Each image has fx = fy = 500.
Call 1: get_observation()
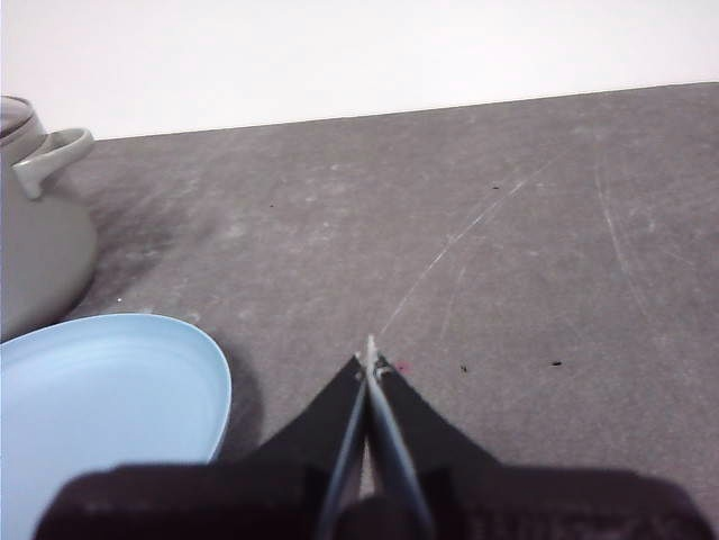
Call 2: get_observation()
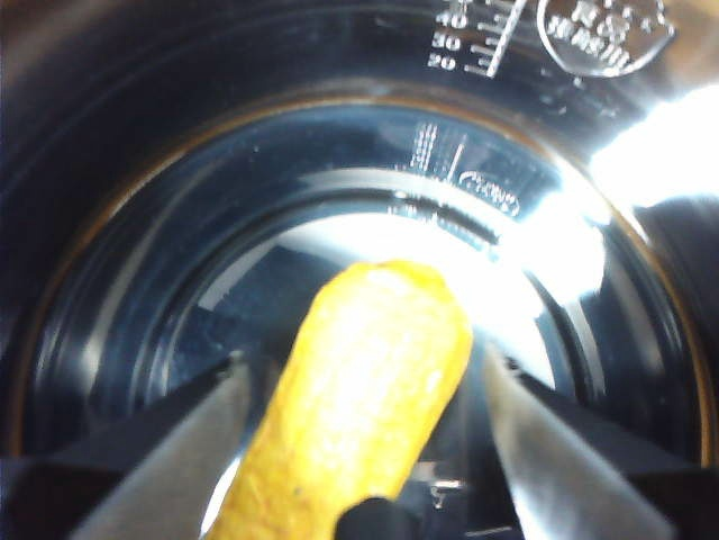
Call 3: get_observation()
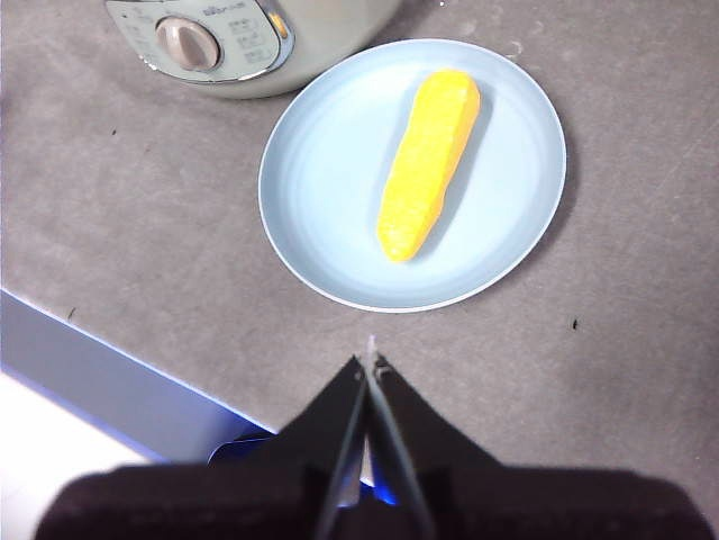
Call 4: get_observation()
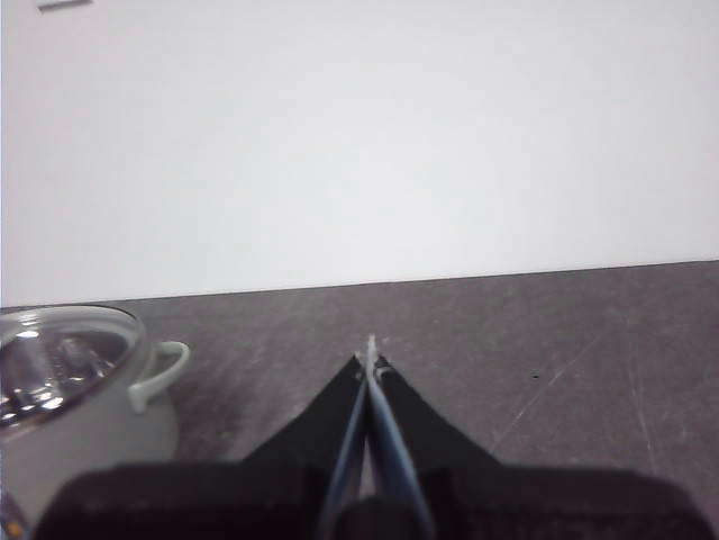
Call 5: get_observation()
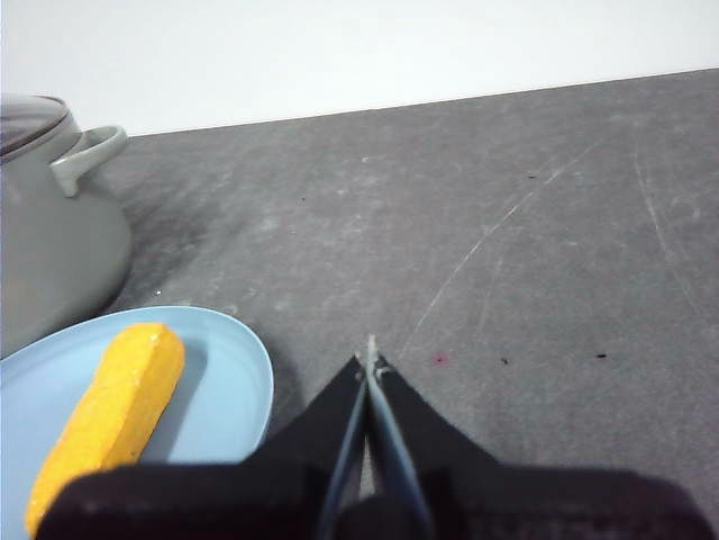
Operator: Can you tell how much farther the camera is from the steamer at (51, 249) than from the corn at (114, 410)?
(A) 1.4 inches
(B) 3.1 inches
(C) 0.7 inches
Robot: B
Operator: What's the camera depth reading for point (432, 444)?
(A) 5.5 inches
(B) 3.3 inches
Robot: B
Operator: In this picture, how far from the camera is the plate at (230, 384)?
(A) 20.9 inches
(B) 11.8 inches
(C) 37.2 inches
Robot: B
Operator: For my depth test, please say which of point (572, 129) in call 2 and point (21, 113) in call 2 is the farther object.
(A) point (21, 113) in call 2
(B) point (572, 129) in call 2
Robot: B
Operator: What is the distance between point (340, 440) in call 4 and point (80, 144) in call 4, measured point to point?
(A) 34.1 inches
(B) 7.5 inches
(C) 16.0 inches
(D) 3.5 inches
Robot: A
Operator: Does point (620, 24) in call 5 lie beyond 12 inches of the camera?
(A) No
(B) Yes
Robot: B
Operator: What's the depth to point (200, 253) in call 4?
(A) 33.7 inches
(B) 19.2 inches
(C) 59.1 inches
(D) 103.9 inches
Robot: A
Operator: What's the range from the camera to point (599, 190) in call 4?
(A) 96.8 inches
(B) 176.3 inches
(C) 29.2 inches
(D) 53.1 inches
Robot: C
